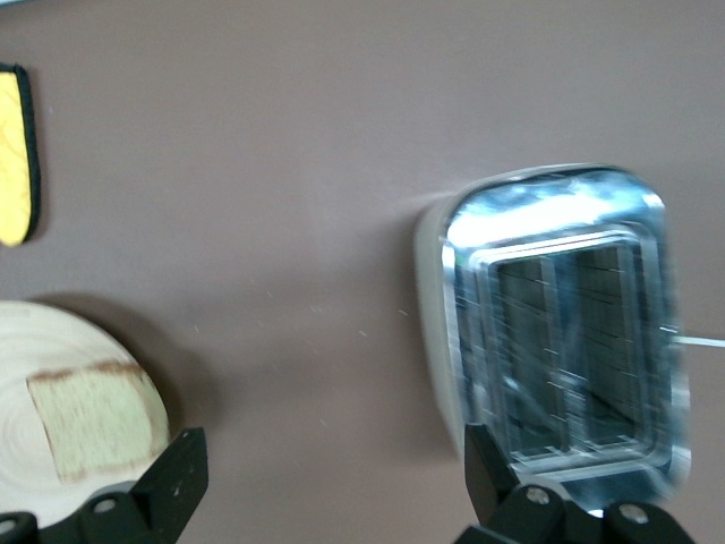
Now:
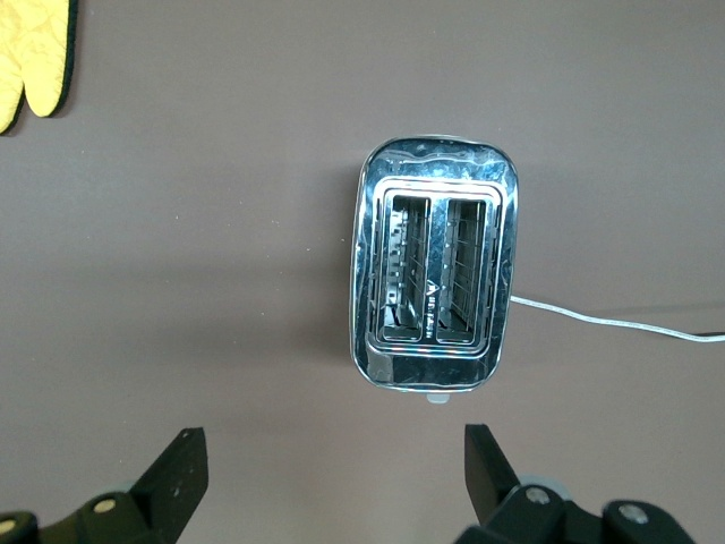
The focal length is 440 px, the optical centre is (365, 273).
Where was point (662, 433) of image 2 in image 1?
out of view
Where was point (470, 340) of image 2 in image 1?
[634, 436]
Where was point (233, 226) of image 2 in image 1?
[266, 324]
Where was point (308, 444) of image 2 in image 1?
out of view
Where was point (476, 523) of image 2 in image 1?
on the gripper
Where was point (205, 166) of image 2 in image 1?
[218, 259]
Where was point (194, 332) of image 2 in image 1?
[244, 463]
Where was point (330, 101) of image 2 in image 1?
[352, 149]
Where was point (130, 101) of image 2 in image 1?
[114, 202]
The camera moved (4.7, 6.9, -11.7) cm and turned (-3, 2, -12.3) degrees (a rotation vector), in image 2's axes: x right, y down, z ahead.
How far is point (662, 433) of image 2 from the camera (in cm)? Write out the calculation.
Same point in image 1: out of view, so can't triangulate
Depth ~ 62.7 cm
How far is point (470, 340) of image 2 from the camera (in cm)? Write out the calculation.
Same point in image 1: (634, 436)
Lens distortion: small
Without the rotation = (634, 436) rotated by (3, -2, 12.3) degrees = (572, 457)
Parallax in y = 457 - 340 = 117 px
Pixels from centre = 457 - 273 = 184 px
Depth = (focal length * move down - pixels from centre * move ahead) / parallax = (440 * 6.9 - 184 * (-11.7)) / 117 = (3036 - (-2152.8)) / 117 = 5188.8 / 117 = 44.3 cm
